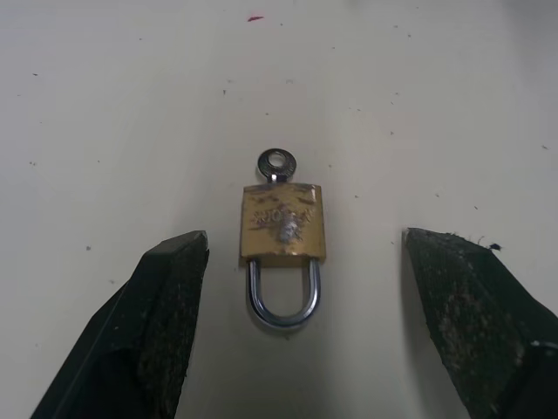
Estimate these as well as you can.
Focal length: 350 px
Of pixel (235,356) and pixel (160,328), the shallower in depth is pixel (160,328).
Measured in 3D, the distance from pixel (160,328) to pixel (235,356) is 1.3 inches.
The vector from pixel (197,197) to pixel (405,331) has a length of 3.0 inches.
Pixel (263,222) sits 3.9 inches from the camera.
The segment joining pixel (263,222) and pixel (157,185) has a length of 1.7 inches.
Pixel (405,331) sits 3.8 inches from the camera.
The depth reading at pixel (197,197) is 4.6 inches.
